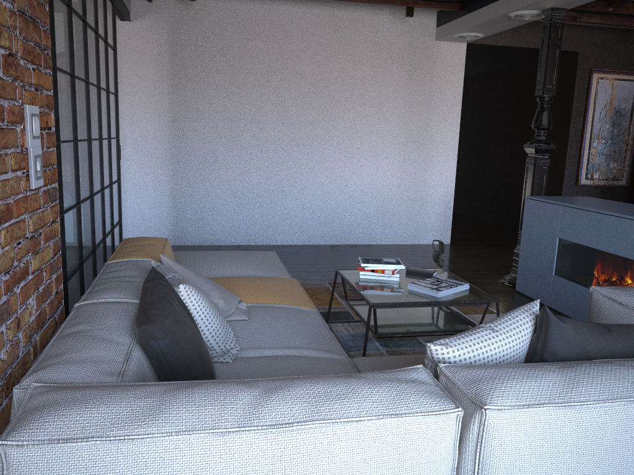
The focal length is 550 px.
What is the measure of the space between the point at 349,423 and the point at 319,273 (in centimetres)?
394

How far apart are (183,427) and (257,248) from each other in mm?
5051

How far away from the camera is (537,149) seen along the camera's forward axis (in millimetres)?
4749

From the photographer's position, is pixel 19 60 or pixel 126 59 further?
pixel 126 59

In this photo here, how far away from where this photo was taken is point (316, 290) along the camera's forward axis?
4.57 m

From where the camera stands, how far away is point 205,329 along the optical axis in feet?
6.79

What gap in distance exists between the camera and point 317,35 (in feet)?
20.0

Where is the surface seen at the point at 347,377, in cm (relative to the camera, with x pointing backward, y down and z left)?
(-142, 35, -8)

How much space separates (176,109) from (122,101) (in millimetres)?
555

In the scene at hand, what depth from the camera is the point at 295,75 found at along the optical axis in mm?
6133

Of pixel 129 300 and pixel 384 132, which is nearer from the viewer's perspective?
pixel 129 300

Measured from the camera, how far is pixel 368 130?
6422mm

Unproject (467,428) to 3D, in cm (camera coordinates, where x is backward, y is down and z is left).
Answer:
(-135, 46, -37)

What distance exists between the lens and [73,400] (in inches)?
47.9

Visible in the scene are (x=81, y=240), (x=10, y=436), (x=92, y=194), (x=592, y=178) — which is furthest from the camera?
(x=592, y=178)

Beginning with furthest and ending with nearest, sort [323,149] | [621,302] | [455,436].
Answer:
1. [323,149]
2. [621,302]
3. [455,436]

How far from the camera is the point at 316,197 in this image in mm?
6445

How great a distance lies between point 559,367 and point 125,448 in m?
1.15

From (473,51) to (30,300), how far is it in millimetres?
6589

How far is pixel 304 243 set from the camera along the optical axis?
21.4ft

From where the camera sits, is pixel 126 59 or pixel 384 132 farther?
pixel 384 132

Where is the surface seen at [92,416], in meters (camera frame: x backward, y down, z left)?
(-1.18, 0.38, 0.48)

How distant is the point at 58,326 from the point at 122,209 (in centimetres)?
419
